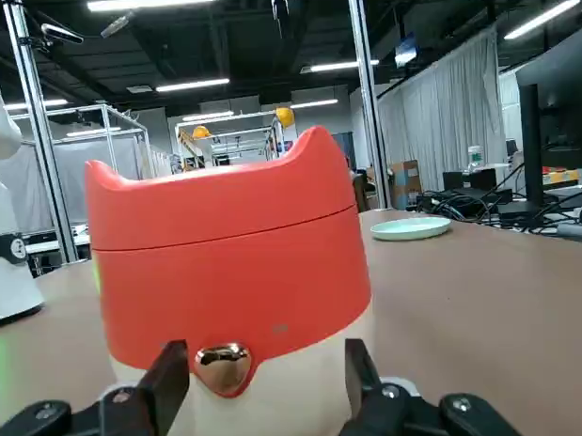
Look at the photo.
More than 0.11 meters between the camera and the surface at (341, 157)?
yes

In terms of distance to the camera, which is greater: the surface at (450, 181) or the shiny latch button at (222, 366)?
It's the surface at (450, 181).

